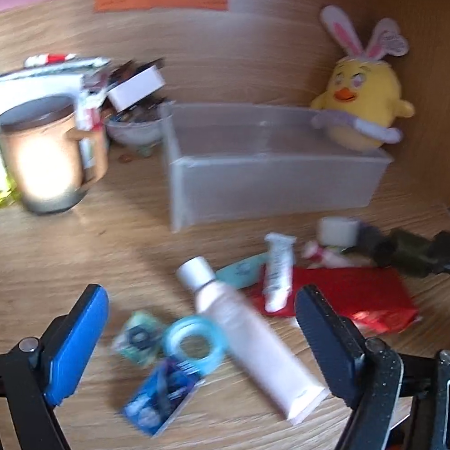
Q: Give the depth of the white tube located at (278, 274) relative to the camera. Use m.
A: 0.194
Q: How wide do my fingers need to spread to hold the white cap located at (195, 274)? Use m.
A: 0.025
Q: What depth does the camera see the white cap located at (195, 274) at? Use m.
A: 0.208
